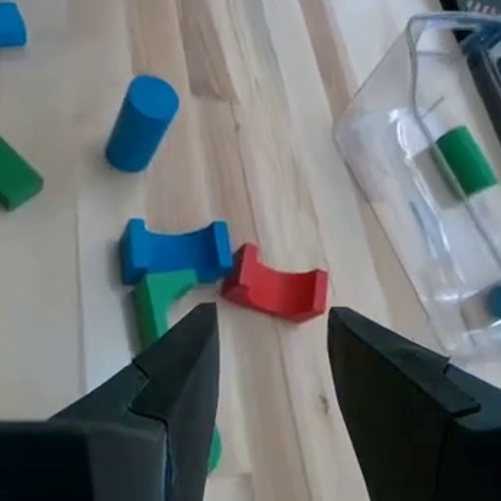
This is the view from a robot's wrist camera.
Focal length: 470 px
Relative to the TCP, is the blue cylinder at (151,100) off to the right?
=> no
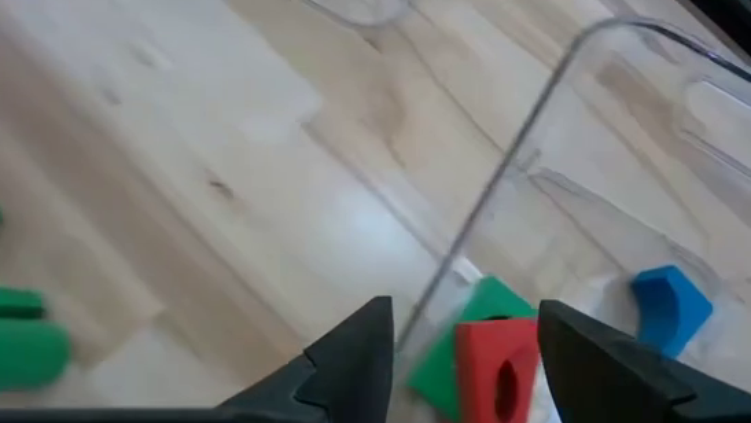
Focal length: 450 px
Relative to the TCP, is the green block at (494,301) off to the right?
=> yes
